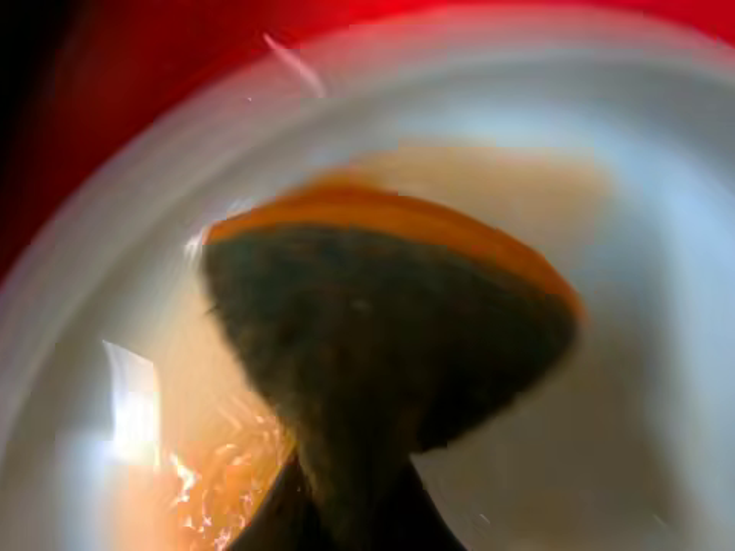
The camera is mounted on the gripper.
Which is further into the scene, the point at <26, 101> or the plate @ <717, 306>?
The plate @ <717, 306> is the more distant one.
